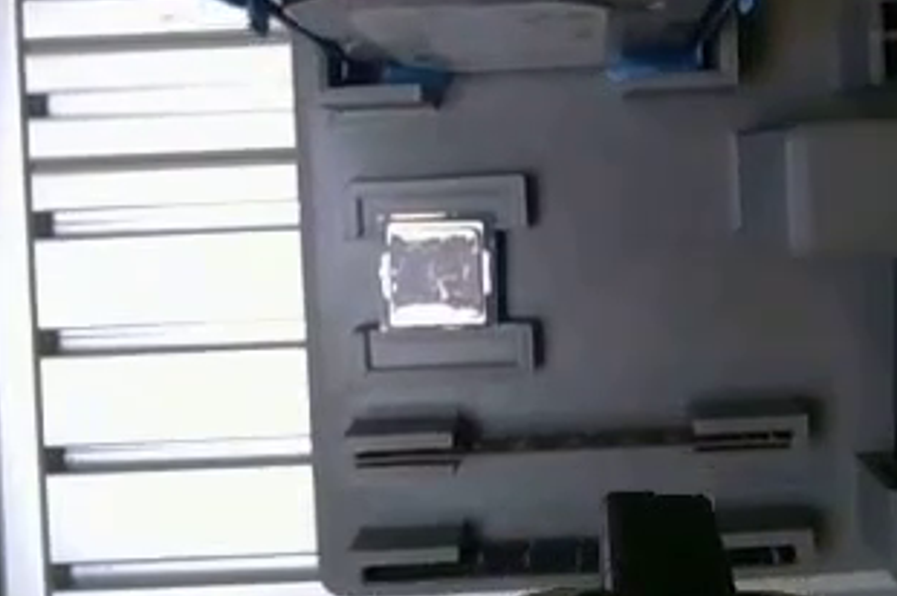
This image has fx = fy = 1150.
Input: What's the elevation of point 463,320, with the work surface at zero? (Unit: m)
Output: Its height is 0.018 m.
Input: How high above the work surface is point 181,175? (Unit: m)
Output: It's 0.000 m up.
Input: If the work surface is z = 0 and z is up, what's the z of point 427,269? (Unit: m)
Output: It's 0.019 m up.
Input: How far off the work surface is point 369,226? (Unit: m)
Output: It's 0.015 m up.
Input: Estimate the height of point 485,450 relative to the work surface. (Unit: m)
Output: Its height is 0.015 m.
